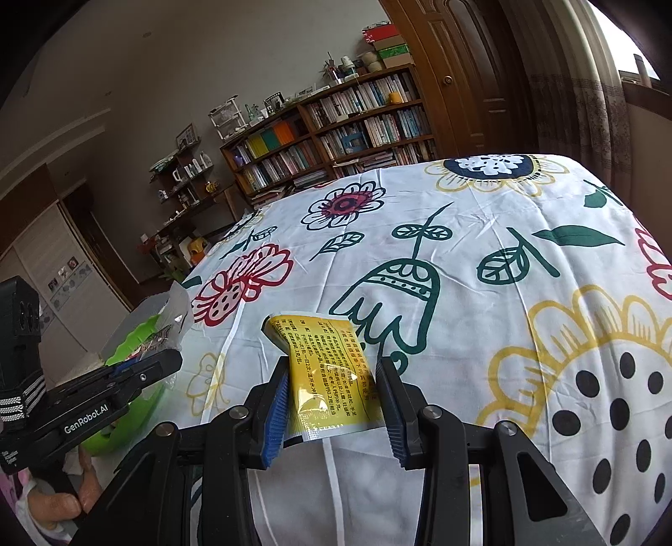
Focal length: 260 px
(1) Quick one: depth of the spot at pixel (266, 230), in centimeters?
Solution: 46.4cm
(2) Depth to the yellow printed sachet at (328, 361), please. In centimeters, please.
Solution: 11.4cm
(3) Estimate how far from the lens the flowered cloth at (462, 235) is. In centimeters, please.
Solution: 23.4cm
